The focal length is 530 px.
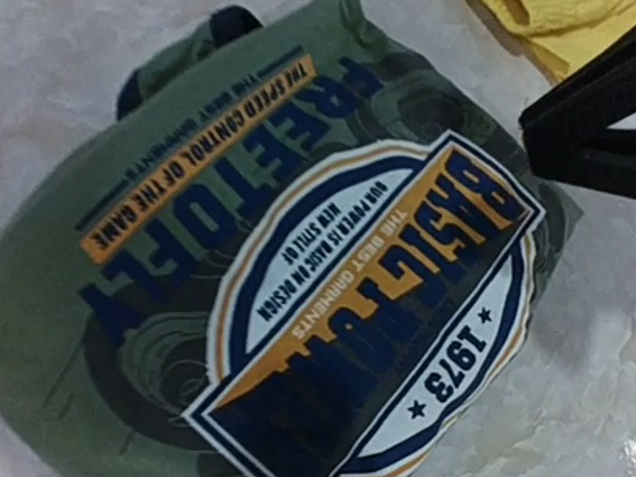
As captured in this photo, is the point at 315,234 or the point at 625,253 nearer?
the point at 315,234

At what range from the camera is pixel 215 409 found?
0.623ft

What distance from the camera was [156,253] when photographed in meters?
0.211

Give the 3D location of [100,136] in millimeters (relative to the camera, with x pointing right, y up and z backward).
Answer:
(-96, 44, -218)

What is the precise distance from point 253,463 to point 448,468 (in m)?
0.117

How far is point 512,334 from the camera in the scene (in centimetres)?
22.0

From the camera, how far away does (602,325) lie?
0.285 m

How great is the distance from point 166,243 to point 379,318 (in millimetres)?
92

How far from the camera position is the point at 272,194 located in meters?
0.228

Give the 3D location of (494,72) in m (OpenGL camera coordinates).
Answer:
(0.112, 0.107, -0.316)

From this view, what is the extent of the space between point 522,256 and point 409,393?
82mm

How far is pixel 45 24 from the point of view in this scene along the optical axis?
273mm

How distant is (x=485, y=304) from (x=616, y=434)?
148 millimetres

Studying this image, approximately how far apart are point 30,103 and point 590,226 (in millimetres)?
338

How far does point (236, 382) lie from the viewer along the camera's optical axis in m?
0.194

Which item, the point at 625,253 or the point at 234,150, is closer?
the point at 234,150

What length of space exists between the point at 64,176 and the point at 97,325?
0.063 m

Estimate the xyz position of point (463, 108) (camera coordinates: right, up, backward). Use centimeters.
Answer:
(7.2, 6.6, -25.3)

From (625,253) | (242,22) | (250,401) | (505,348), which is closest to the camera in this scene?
(250,401)

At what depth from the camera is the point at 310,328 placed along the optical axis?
8.14 inches

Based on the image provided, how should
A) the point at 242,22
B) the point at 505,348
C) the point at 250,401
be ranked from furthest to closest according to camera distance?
the point at 242,22
the point at 505,348
the point at 250,401

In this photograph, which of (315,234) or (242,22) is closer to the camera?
(315,234)

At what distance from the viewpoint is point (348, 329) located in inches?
8.27
